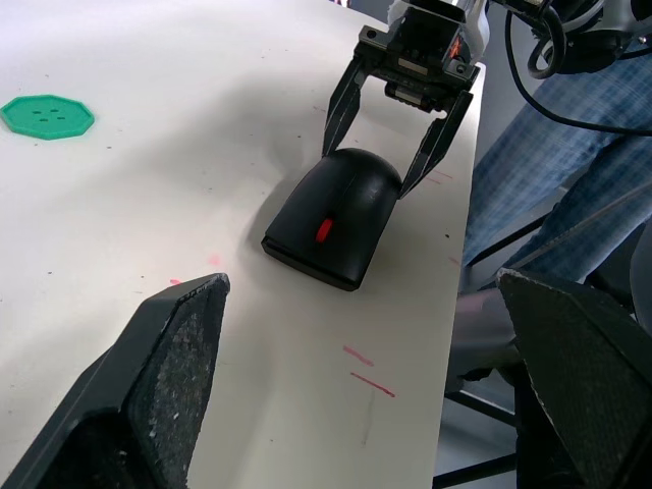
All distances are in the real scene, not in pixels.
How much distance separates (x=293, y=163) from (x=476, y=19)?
147 mm

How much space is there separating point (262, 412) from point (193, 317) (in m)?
0.096

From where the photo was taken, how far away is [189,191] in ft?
0.794

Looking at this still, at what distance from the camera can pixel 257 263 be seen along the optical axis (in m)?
0.215

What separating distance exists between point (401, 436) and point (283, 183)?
0.568ft

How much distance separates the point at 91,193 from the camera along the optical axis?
0.218 metres

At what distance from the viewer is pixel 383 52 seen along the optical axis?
0.828ft

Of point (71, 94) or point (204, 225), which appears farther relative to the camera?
point (71, 94)

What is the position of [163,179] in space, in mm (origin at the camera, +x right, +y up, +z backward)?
(-99, 40, -243)

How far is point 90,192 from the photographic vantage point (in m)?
0.219

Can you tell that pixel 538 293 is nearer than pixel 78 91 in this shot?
Yes

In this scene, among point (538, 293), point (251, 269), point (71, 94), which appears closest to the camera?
point (538, 293)

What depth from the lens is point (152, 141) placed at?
26.7 cm

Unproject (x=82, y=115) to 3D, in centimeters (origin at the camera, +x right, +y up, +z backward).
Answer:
(-16.1, 8.6, -26.1)

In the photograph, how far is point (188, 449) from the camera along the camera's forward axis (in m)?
0.076

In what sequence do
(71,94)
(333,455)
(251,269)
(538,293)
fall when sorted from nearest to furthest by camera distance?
(538,293), (333,455), (251,269), (71,94)

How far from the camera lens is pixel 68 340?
15.9 cm

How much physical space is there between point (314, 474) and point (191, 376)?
0.312 ft

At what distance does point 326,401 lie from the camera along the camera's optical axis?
169mm

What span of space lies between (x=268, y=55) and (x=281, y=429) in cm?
39.6

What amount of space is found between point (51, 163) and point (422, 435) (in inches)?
9.53

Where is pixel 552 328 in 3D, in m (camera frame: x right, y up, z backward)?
(0.046, -0.017, -0.081)

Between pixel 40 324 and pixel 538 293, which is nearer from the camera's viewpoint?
pixel 538 293
